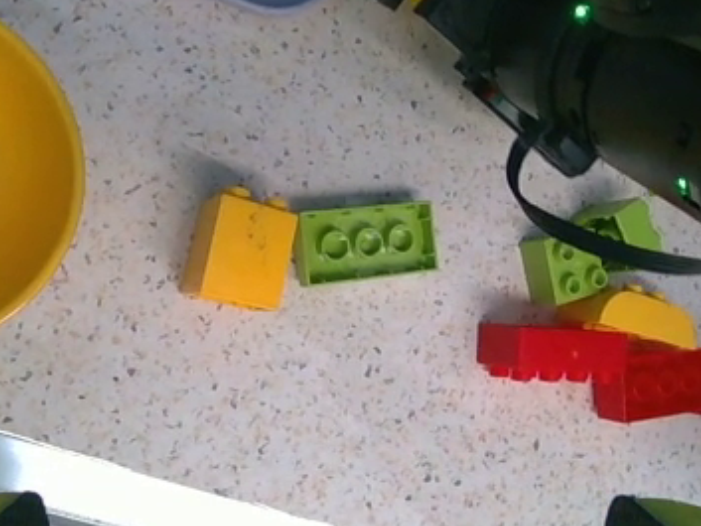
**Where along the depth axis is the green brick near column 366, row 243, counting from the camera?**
0.337 m

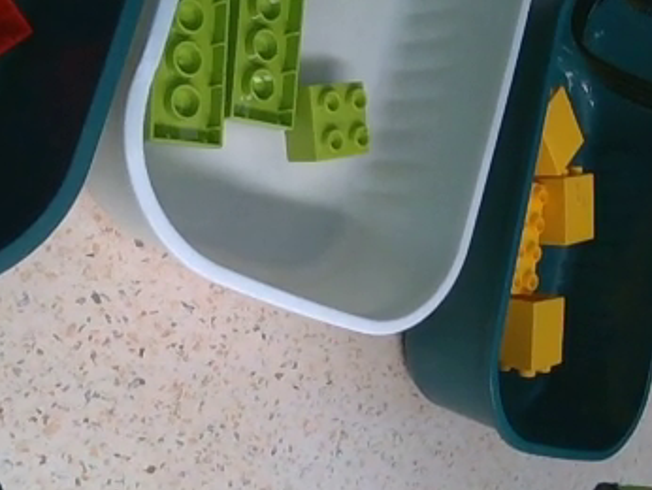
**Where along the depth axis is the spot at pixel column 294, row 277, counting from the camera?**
0.327 m

